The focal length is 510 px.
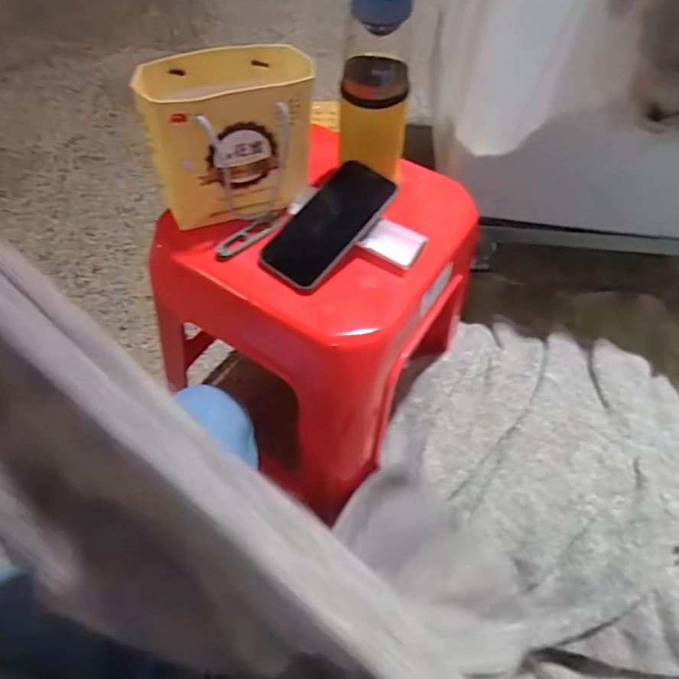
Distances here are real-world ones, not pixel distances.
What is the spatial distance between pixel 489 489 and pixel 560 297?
25.87 inches

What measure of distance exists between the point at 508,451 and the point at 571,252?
0.574 metres

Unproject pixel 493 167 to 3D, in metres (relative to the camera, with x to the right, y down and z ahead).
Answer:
(0.272, -0.305, 0.919)

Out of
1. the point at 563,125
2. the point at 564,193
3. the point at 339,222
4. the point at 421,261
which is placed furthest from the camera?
the point at 564,193

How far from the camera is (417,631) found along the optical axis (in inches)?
13.33

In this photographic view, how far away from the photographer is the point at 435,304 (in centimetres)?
60.1

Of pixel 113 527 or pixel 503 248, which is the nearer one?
pixel 113 527

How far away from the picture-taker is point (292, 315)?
1.677ft

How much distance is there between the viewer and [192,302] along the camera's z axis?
0.568 metres

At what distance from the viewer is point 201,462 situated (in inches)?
10.68

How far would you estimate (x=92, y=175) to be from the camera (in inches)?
50.02

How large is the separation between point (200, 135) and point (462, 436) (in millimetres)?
514

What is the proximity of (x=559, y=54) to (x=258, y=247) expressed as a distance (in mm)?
551

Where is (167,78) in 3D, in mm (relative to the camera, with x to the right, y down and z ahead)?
(-167, -252, 485)

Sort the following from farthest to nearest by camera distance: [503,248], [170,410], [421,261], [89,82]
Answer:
[89,82]
[503,248]
[421,261]
[170,410]

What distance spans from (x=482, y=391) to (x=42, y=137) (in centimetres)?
125.4

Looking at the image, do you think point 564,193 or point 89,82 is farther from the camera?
point 89,82

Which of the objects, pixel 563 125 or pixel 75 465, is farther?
pixel 563 125

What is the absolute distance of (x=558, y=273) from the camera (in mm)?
1148

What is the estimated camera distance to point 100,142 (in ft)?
4.340

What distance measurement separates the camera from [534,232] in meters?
1.052

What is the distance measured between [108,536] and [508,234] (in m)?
0.956

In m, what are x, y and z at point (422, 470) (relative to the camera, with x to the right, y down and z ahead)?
(0.108, 0.171, 0.673)
